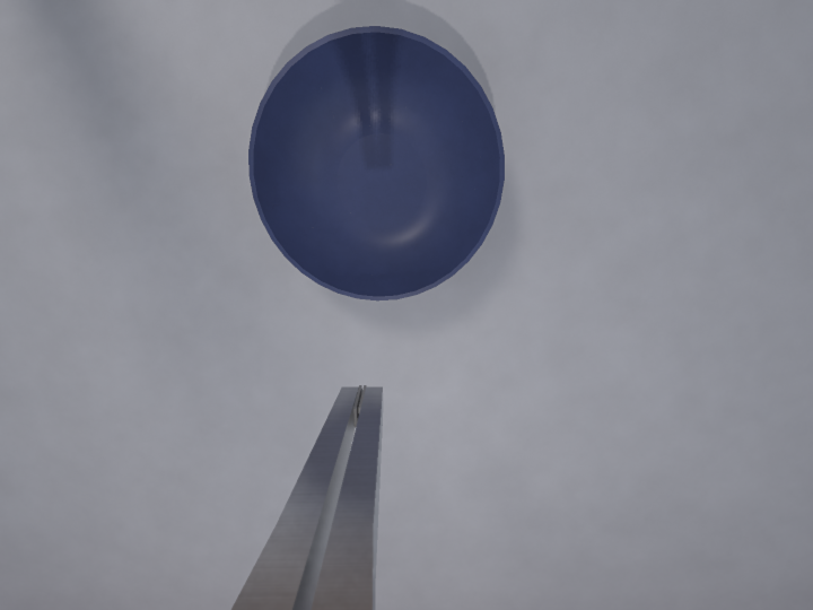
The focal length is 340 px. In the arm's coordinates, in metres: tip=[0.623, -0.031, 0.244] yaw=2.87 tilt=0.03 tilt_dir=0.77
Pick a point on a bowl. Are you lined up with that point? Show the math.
Bowl: pixel (376, 163)
Where the gripper would land: (387, 292)
Offset right in the picture ≈ -0.005 m
Offset up in the picture ≈ 0.099 m
Picture right, in the arm's axes = (cos(yaw), sin(yaw)) = (cos(2.87), sin(2.87)) = (-0.963, 0.268)
Picture up, in the arm's axes = (-sin(yaw), cos(yaw)) = (-0.268, -0.963)
Move = offset right · picture right + offset up · picture up = -0.005 · (-0.963, 0.268) + 0.099 · (-0.268, -0.963) = (-0.022, -0.097) m
New position = tip + move = (0.623, -0.031) + (-0.022, -0.097) = (0.601, -0.128) m
Distance to move = √((-0.022)² + (-0.097)²) = 0.099 m
Lined up (within 0.02 m)? 0.099 ≥ 0.02, so no
